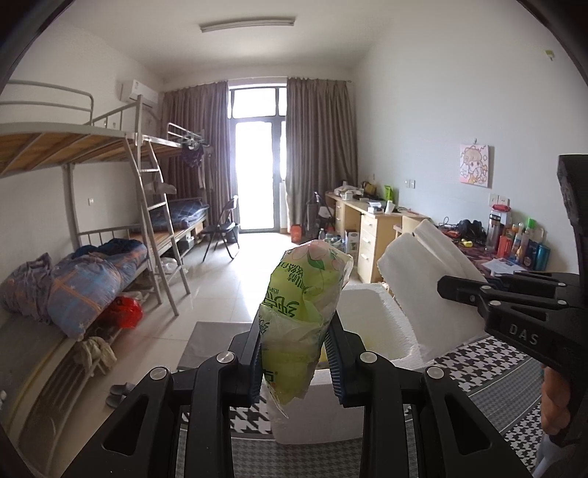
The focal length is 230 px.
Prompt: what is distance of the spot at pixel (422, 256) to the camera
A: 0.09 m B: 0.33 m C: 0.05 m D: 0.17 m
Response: D: 0.17 m

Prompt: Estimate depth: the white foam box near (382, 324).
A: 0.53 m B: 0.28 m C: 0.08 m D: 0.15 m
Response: B: 0.28 m

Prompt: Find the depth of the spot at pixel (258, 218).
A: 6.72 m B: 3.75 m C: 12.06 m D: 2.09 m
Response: B: 3.75 m

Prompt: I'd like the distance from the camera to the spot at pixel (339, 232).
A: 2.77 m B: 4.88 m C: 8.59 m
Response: A: 2.77 m

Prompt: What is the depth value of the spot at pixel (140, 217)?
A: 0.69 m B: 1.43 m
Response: B: 1.43 m

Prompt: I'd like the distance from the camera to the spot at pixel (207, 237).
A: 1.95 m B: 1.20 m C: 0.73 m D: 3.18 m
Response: D: 3.18 m

